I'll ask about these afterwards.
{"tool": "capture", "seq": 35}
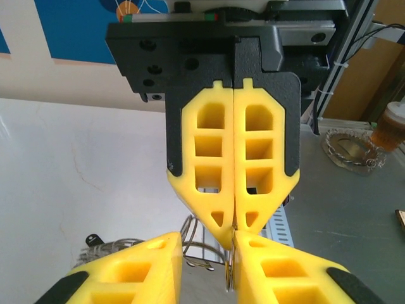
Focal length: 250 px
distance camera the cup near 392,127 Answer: around 26.5 in
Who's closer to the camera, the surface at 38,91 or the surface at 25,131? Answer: the surface at 25,131
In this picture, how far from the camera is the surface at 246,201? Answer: around 3.7 in
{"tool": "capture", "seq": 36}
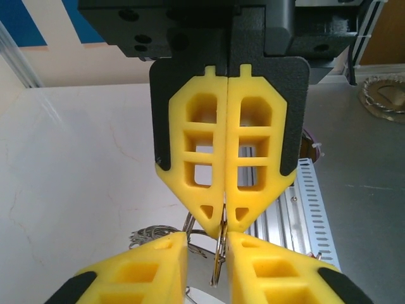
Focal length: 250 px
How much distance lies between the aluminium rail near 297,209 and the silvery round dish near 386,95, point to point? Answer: around 17.0 in
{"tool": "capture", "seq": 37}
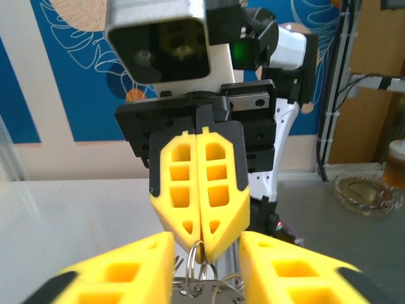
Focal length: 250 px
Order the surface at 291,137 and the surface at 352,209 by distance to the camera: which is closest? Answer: the surface at 352,209
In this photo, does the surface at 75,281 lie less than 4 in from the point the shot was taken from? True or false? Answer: true
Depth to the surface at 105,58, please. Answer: around 26.8 in
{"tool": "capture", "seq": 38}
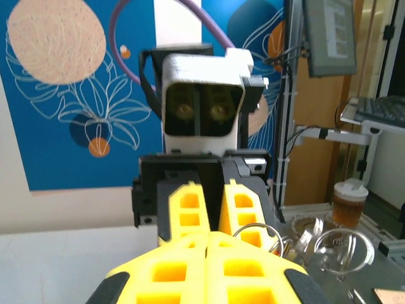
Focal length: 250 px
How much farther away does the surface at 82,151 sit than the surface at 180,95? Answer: around 24.2 in
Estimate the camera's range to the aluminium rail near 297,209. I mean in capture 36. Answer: around 18.6 in
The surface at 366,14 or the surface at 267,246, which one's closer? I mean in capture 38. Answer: the surface at 267,246
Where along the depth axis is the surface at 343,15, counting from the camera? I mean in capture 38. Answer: around 26.7 in
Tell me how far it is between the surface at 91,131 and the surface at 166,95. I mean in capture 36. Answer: around 25.7 in
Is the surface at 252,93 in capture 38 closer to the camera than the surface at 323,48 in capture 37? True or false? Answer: true
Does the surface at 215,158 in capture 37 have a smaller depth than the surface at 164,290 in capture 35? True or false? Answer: false
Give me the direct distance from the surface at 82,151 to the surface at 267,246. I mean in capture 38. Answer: around 28.8 in
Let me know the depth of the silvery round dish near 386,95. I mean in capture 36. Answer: around 25.4 in
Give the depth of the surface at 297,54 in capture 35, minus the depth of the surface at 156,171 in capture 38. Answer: -1.6 in
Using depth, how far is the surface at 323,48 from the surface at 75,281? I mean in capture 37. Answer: around 29.5 in
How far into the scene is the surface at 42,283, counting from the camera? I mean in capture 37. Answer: around 19.8 in
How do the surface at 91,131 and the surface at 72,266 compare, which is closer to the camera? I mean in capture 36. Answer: the surface at 72,266
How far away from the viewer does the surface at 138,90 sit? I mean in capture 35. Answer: around 5.1 in
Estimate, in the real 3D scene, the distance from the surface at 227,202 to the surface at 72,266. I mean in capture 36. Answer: around 18.3 in
